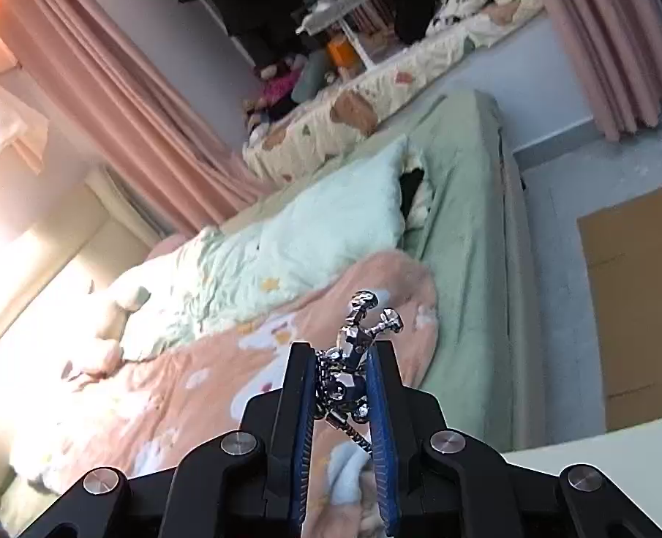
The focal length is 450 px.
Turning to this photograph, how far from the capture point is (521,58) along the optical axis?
143.6cm

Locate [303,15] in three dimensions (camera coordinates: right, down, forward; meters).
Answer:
(-0.159, -1.398, 2.227)

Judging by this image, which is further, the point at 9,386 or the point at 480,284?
the point at 9,386

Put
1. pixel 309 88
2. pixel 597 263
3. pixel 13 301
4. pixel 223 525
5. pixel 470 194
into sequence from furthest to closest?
pixel 309 88, pixel 13 301, pixel 597 263, pixel 470 194, pixel 223 525

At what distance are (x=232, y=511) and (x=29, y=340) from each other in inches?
85.53

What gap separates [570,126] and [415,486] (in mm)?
1835

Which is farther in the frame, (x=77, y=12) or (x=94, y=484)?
(x=77, y=12)

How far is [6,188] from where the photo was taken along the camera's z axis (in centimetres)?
188.3

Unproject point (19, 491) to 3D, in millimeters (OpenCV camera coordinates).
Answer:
(-1221, 896, 1307)

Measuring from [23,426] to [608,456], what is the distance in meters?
1.985

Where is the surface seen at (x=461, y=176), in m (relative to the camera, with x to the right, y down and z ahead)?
(0.321, -0.224, 1.061)

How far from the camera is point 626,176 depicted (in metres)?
1.288

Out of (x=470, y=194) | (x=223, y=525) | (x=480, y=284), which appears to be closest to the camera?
(x=223, y=525)

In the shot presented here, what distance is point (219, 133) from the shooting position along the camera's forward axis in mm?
2118

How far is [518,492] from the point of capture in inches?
2.65

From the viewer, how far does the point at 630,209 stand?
3.865ft

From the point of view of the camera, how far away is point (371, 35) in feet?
7.106

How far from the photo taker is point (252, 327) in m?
1.039

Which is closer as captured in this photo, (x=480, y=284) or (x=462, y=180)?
(x=480, y=284)

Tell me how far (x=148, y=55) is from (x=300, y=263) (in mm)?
1538

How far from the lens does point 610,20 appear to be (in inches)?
43.40

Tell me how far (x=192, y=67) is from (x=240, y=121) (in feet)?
1.293

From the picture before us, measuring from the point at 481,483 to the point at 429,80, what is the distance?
5.718ft
